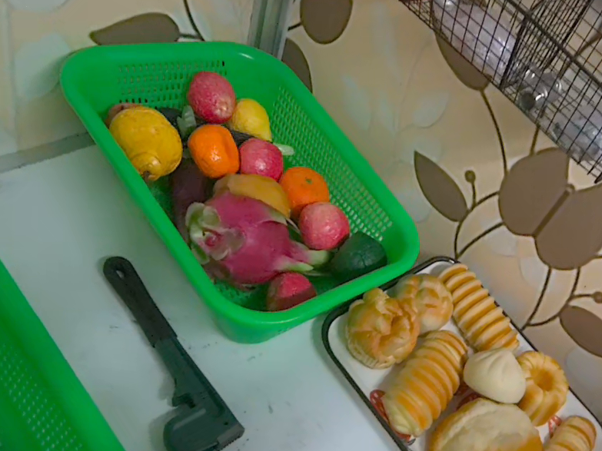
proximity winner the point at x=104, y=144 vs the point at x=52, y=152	the point at x=104, y=144
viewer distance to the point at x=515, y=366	54.9 centimeters
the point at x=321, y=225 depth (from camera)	63.6 centimeters
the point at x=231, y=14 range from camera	79.3 centimeters
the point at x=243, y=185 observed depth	63.0 centimeters
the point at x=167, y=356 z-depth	54.6 centimeters
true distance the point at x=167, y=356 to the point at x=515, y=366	37.0 centimeters
